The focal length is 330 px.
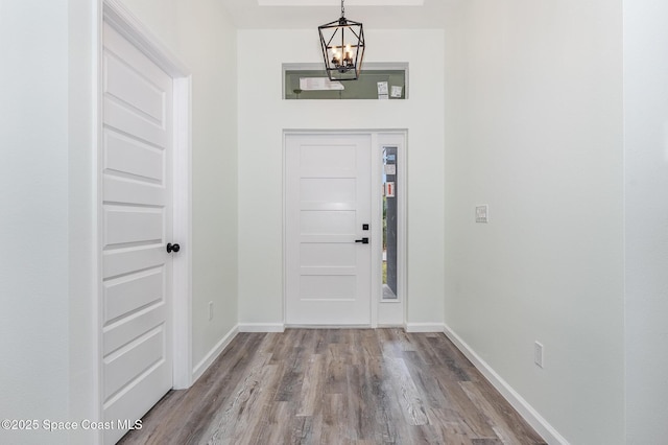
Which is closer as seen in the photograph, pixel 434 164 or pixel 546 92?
pixel 546 92

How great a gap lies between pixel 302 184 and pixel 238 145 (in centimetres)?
72

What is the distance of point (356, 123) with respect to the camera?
3.28 metres

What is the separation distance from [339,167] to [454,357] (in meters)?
2.00

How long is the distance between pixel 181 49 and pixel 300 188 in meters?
1.60

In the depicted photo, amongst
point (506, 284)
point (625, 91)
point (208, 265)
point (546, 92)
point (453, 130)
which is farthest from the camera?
point (453, 130)

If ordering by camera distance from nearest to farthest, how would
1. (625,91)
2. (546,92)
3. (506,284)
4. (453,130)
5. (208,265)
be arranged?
(625,91), (546,92), (506,284), (208,265), (453,130)

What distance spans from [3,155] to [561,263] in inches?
92.5

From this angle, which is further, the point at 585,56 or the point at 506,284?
the point at 506,284

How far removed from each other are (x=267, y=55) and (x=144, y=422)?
121 inches

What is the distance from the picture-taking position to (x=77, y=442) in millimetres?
1300

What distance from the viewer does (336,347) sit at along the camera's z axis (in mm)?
2877

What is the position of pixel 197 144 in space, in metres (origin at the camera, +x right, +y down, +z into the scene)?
(-0.96, -0.55, 2.37)

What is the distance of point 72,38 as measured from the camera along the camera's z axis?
1.28 meters

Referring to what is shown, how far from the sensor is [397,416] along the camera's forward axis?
1857 mm

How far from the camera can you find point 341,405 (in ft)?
6.44

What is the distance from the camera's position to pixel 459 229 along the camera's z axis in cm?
288

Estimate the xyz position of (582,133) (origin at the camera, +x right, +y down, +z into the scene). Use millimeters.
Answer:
(1070, -384, 1438)

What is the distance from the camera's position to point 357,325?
11.1ft

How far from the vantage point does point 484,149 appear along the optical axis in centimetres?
240

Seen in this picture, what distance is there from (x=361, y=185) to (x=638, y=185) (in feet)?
7.67

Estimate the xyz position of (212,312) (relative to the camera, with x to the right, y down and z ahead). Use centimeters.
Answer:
(-96, 71, 264)

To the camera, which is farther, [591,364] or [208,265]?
[208,265]
